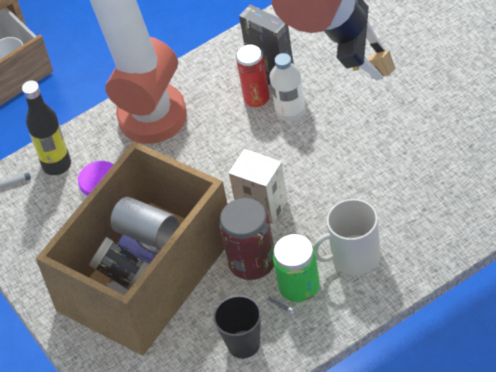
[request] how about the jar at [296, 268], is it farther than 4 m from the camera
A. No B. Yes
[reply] A
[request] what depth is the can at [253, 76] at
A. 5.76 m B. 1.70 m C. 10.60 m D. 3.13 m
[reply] D
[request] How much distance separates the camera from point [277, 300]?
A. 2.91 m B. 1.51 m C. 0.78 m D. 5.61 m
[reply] A
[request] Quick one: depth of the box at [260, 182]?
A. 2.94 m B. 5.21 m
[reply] A
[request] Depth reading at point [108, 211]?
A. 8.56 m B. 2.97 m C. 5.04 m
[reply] B
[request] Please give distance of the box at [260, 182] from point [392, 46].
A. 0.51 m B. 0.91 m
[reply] A
